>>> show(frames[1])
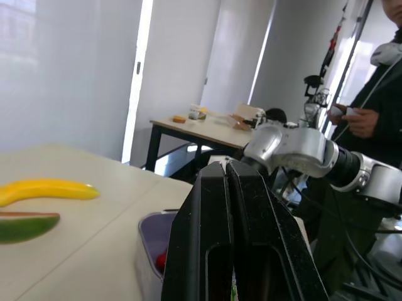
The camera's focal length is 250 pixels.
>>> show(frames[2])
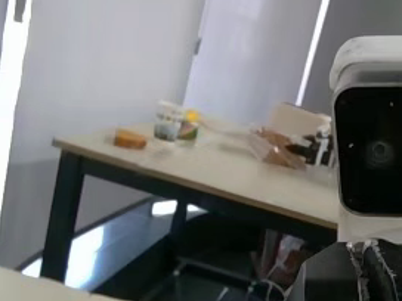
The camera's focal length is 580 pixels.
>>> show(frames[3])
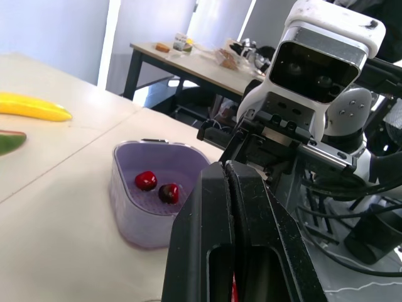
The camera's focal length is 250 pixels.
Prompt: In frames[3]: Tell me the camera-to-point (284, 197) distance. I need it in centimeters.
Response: 13.1 cm.

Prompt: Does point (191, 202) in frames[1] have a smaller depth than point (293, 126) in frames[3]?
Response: Yes.

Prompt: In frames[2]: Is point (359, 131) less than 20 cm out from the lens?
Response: Yes.

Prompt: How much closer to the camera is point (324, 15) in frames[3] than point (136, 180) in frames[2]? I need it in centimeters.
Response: 117.0 cm.

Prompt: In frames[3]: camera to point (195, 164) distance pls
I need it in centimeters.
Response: 40.0 cm.

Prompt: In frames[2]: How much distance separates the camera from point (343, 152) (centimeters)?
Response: 15.4 cm.

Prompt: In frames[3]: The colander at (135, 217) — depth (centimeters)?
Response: 26.9 cm.

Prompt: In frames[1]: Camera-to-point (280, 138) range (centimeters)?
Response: 35.8 cm.

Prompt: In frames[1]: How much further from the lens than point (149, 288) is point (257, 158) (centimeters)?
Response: 5.7 cm.

